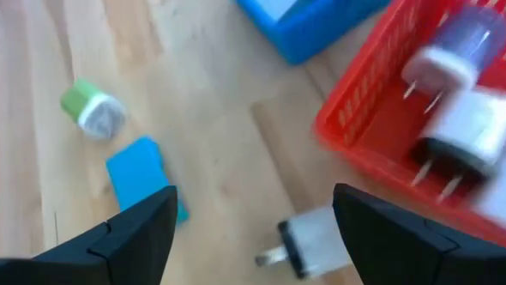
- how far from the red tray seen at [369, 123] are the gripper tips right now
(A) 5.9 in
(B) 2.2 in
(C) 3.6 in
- C
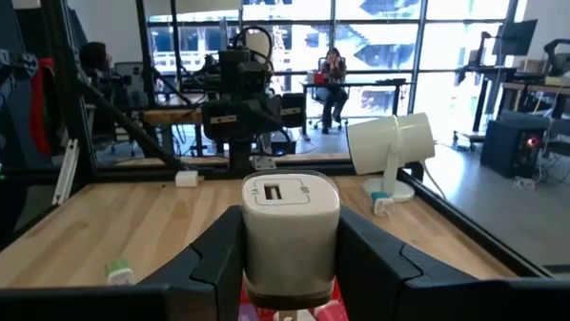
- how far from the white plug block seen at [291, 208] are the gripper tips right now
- 0.7 in
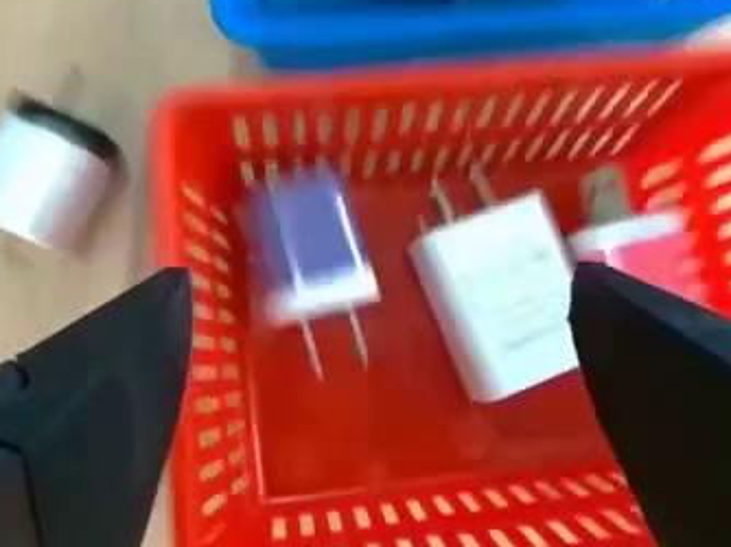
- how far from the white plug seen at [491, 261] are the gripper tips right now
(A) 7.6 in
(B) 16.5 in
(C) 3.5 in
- C
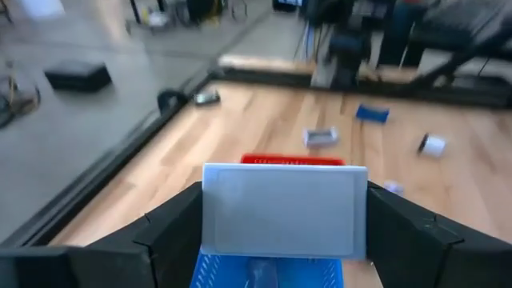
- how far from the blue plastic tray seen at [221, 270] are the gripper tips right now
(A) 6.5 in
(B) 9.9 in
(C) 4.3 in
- B
